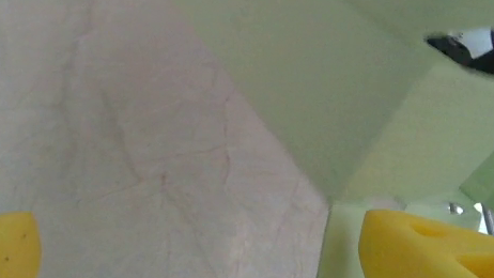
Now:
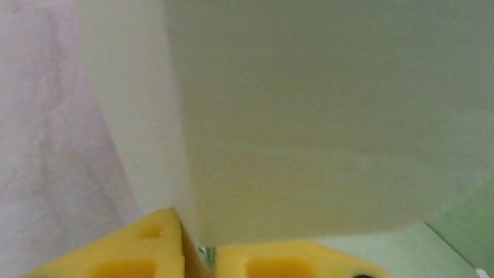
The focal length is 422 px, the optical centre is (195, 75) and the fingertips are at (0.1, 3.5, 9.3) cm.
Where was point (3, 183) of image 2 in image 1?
[25, 90]
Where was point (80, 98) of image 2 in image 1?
[107, 34]
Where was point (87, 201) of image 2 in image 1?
[98, 125]
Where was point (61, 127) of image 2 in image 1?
[86, 55]
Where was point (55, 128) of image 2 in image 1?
[80, 54]
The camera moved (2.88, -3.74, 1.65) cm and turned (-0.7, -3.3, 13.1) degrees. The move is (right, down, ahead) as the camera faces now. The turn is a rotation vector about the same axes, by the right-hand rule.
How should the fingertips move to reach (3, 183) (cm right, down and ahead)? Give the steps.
In image 1: (25, 90)
Lens distortion: small
Without the rotation = (25, 90) rotated by (0.7, 3.3, -13.1) degrees = (60, 119)
Disparity in y = 119 - 183 = -64 px
Pixels from centre = 119 - 75 = 44 px
Depth = (focal length * move down - pixels from centre * move ahead) / disparity = (422 * (-3.74) - 44 * 1.65) / (-64) = (-1578.28 - 72.6) / (-64) = -1650.88 / (-64) = 25.8 cm
Right of the camera ≈ -11.9 cm
Down from the camera ≈ 6.7 cm
Offset = (right, down, depth) - fingertips = (-11.9, 6.7, 25.8) - (0.1, 3.5, 9.3) = (-12.0, 3.2, 16.5) cm
Would closing now pinch that exact spot? no
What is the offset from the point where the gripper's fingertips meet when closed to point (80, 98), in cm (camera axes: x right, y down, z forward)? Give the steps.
In image 1: (107, 34)
Lens distortion: small
Without the rotation = (107, 34) rotated by (0.7, 3.3, -13.1) degrees = (124, 47)
Disparity in y = 47 - 98 = -51 px
Pixels from centre = 47 - 75 = -28 px
Depth = (focal length * move down - pixels from centre * move ahead) / disparity = (422 * (-3.74) - (-28) * 1.65) / (-51) = (-1578.28 - (-46.2)) / (-51) = -1532.08 / (-51) = 30.0 cm
Right of the camera = (x - centre x) * depth / focal length = (80 - 195) * 30.0 / 422 = -8.2 cm
Down from the camera = (y - centre y) * depth / focal length = (98 - 75) * 30.0 / 422 = 1.6 cm
Offset = (right, down, depth) - fingertips = (-8.2, 1.6, 30.0) - (0.1, 3.5, 9.3) = (-8.3, -1.9, 20.7) cm
Would closing now pinch that exact spot? no
